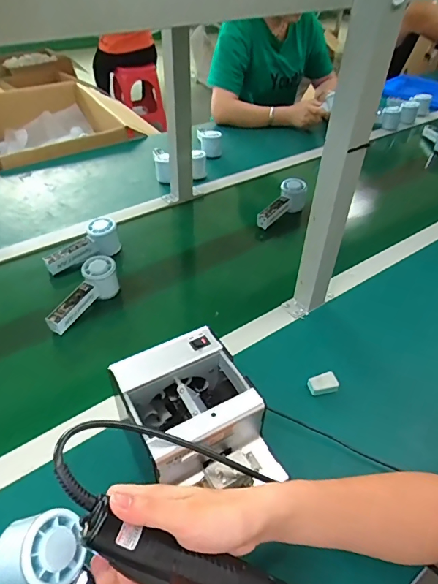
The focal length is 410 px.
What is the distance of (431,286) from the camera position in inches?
31.17

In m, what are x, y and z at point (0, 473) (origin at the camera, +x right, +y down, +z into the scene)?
(-0.270, 0.225, 0.507)

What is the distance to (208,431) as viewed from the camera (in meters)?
0.40

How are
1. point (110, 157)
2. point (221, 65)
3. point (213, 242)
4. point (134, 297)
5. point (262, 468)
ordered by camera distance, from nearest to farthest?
point (262, 468), point (134, 297), point (213, 242), point (110, 157), point (221, 65)

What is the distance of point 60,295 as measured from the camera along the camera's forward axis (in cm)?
79.5

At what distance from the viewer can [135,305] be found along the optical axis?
0.78m

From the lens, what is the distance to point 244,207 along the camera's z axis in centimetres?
123.8

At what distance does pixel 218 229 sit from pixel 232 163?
0.23 metres

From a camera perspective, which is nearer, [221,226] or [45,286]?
[45,286]

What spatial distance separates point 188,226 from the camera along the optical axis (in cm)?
100.9

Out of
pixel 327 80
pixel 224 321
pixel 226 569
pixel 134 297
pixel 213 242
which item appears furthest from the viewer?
pixel 327 80

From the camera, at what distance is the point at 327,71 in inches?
59.37

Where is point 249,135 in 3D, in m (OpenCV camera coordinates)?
(0.095, -0.484, 1.268)

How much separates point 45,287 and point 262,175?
62.9 cm

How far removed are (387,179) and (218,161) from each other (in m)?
0.59

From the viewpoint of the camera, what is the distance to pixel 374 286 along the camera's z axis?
783 mm

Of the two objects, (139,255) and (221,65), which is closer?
(139,255)

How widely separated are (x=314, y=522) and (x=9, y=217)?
34.37 inches

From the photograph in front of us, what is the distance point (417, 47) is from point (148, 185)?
151.9cm

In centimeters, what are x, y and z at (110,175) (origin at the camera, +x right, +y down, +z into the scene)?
(-28.4, -30.5, 106.9)

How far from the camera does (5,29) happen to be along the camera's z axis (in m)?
0.28

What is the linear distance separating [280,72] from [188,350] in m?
1.27

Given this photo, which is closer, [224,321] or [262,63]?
[224,321]
